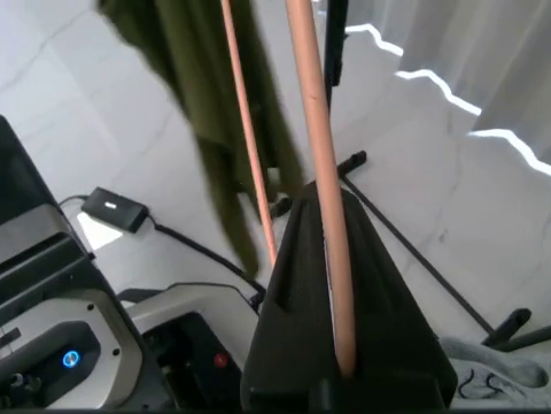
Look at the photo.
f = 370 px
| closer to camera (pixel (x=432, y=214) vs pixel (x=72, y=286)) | Pixel (x=72, y=286). |
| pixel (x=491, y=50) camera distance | 4.2 feet. |
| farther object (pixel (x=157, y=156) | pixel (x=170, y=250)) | Pixel (x=157, y=156). |
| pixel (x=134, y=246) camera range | 4.1 feet. |
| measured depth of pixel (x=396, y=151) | 4.5 feet. |
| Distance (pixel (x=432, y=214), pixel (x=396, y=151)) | 0.9 feet. |
